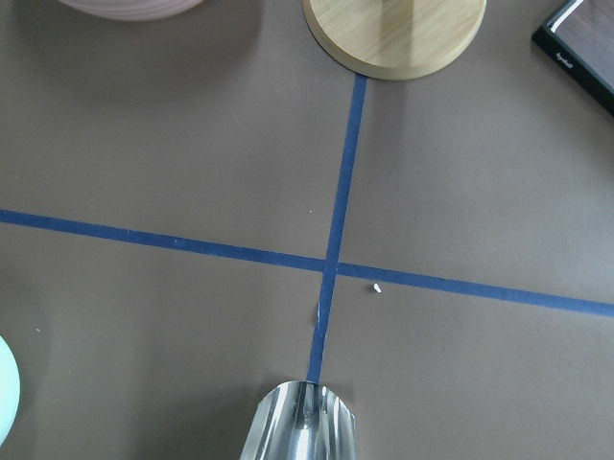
Say whether point (x=223, y=58) is located less than 600 millimeters from the camera that shot this. Reply YES or NO. YES.
depth from camera for point (x=168, y=374) 339 millimeters, roughly.
I want to know how far point (x=408, y=336) is from the camera. It's roughly 344 millimeters from the lens.
Checking: how far is point (x=348, y=93) from my camera right now? Around 359 millimeters.
Distance of point (x=8, y=190) from the lens? Estimated at 349 millimeters.
I want to know how far point (x=309, y=107) is from the camera. It's 358 millimeters away.
